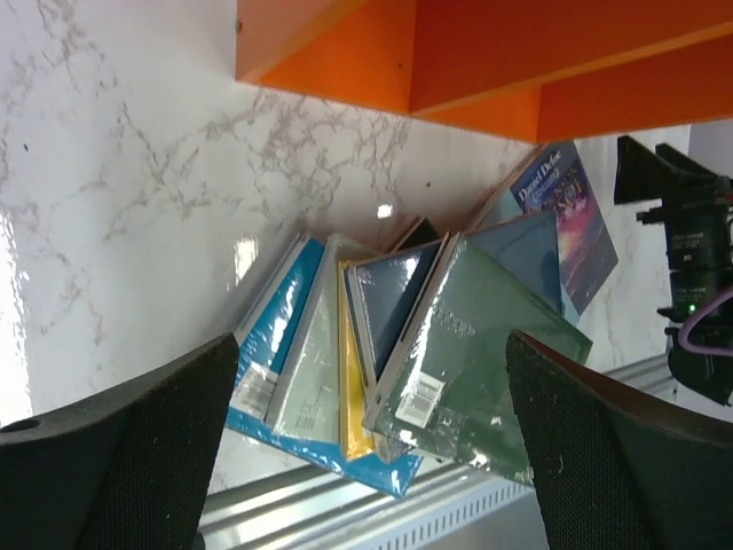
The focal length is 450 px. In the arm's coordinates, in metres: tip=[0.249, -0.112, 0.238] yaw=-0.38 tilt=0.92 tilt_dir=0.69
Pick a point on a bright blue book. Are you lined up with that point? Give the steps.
Bright blue book: pixel (266, 343)
Spot straight below the gripper: (210, 275)
Offset right in the picture: about 0.027 m
Offset up in the picture: about -0.047 m
Picture right, in the arm's axes = (cos(yaw), sin(yaw)) = (cos(-0.38), sin(-0.38)) = (0.929, -0.371)
Picture up, in the arm's axes = (-sin(yaw), cos(yaw)) = (0.371, 0.929)
Move = offset right * picture right + offset up * picture up = 0.027 * (0.929, -0.371) + (-0.047) * (0.371, 0.929) = (0.008, -0.054) m
Goal = tip + move = (0.249, -0.112) + (0.008, -0.054) = (0.257, -0.166) m
Distance to move = sqrt(0.008^2 + (-0.054)^2) = 0.055 m
Lined up (within 0.02 m)? 0.055 >= 0.02, so no
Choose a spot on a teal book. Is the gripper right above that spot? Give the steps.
Teal book: pixel (441, 400)
Spot straight below the gripper: (210, 275)
Offset right in the picture: about 0.133 m
Offset up in the picture: about -0.089 m
Picture right, in the arm's axes = (cos(yaw), sin(yaw)) = (cos(-0.38), sin(-0.38)) = (0.929, -0.371)
Picture up, in the arm's axes = (-sin(yaw), cos(yaw)) = (0.371, 0.929)
Move = offset right * picture right + offset up * picture up = 0.133 * (0.929, -0.371) + (-0.089) * (0.371, 0.929) = (0.091, -0.132) m
Goal = tip + move = (0.249, -0.112) + (0.091, -0.132) = (0.340, -0.244) m
Distance to move = sqrt(0.091^2 + (-0.132)^2) = 0.160 m
Lined up (within 0.02 m)? 0.160 >= 0.02, so no
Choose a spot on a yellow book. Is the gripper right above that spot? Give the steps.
Yellow book: pixel (355, 440)
Spot straight below the gripper: (210, 275)
Offset right in the picture: about 0.084 m
Offset up in the picture: about -0.123 m
Picture right, in the arm's axes = (cos(yaw), sin(yaw)) = (cos(-0.38), sin(-0.38)) = (0.929, -0.371)
Picture up, in the arm's axes = (-sin(yaw), cos(yaw)) = (0.371, 0.929)
Move = offset right * picture right + offset up * picture up = 0.084 * (0.929, -0.371) + (-0.123) * (0.371, 0.929) = (0.032, -0.145) m
Goal = tip + move = (0.249, -0.112) + (0.032, -0.145) = (0.281, -0.257) m
Distance to move = sqrt(0.032^2 + (-0.145)^2) = 0.148 m
Lined up (within 0.02 m)? 0.148 >= 0.02, so no
